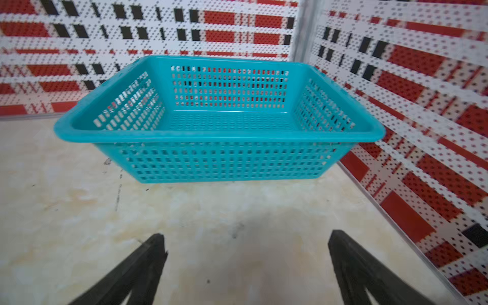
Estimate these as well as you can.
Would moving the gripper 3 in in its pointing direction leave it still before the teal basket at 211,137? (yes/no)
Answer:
yes
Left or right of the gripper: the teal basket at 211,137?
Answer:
Left, no doubt.
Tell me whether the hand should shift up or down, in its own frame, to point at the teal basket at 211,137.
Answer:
You'd move up.
